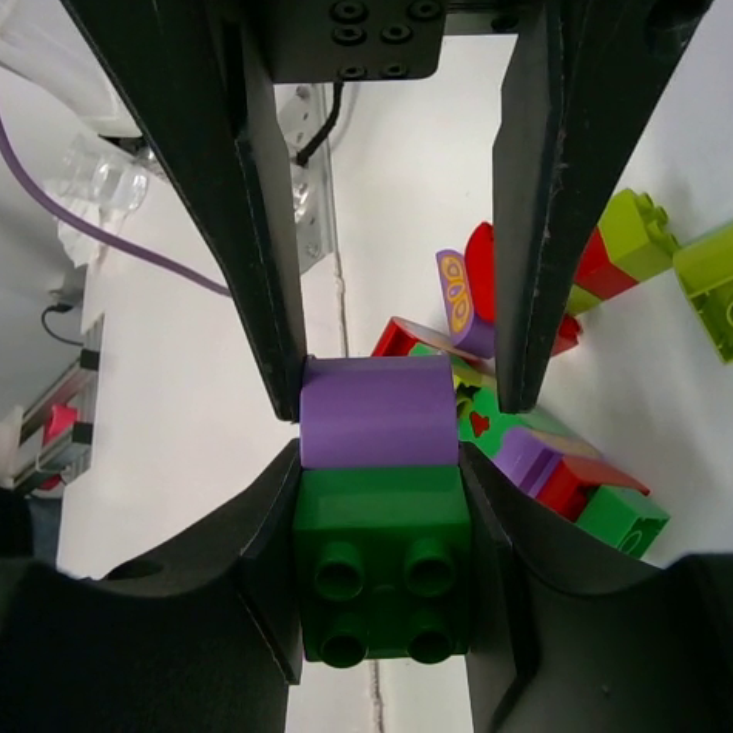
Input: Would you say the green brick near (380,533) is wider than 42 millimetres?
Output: No
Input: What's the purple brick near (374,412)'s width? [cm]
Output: 3.1 centimetres
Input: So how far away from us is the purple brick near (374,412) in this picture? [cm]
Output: 12.3 centimetres
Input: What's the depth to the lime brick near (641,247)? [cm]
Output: 26.8 centimetres
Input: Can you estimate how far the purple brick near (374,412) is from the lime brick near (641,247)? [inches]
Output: 7.6 inches
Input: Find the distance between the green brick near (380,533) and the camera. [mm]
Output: 104 millimetres
